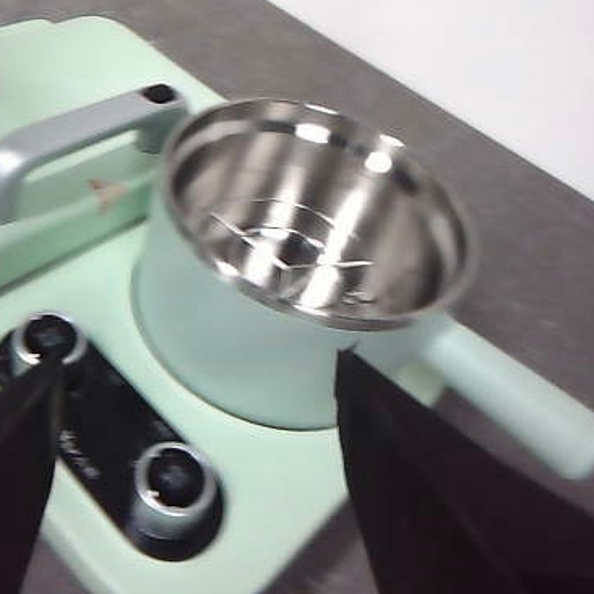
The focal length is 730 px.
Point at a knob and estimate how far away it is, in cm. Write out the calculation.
Pixel: (176, 487)
Opposite edges: (135, 490), (215, 490)
Span in the image = 215 - 135 = 80 px
Actual span ~ 3.3 cm
Distance = focal length * actual span / span in the image = 730 * 3.3 / 80 = 30.1 cm
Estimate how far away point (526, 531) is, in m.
0.072
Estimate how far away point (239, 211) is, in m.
0.412
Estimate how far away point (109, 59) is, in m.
0.509
